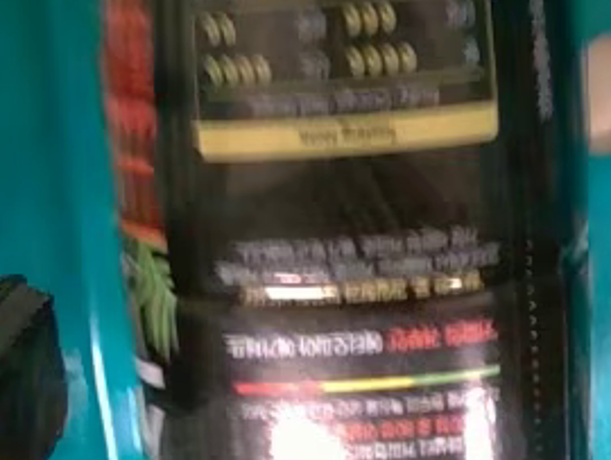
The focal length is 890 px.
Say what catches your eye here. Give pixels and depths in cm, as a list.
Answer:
- bottle (356, 263): 10.2 cm

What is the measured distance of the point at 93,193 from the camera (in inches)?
7.15

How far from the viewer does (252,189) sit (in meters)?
0.103

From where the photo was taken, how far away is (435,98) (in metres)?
0.100

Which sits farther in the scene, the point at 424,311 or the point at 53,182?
the point at 53,182

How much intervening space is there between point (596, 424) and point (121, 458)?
104mm

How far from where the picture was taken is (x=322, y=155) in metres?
0.101

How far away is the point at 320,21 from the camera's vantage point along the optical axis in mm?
100

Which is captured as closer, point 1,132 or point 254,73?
point 254,73

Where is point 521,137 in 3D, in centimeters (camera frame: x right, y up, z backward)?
(2.6, 1.1, -10.3)

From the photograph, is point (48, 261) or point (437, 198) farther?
point (48, 261)

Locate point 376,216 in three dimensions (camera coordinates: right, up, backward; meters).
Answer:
(0.008, 0.002, -0.102)

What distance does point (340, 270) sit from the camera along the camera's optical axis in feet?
0.337

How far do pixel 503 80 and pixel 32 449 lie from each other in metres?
0.072

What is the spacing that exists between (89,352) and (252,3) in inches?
4.40

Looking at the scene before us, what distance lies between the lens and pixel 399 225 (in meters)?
0.102

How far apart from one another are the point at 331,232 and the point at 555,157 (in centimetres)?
3.0

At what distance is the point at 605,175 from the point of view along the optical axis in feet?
0.529
